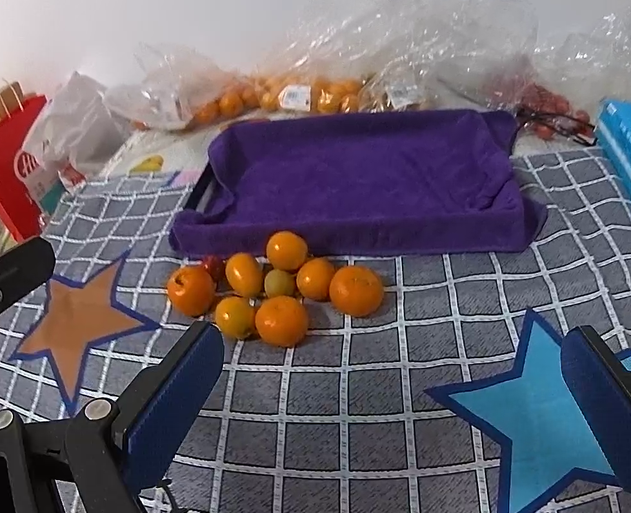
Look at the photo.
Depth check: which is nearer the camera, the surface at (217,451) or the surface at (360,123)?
It's the surface at (217,451).

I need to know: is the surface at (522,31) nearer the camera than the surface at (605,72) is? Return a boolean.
true

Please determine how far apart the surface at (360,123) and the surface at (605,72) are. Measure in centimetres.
My estimate is 38.0 centimetres.

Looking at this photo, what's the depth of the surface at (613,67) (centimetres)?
Depth: 40.7 centimetres.

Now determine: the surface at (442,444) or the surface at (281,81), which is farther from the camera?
The surface at (281,81) is more distant.

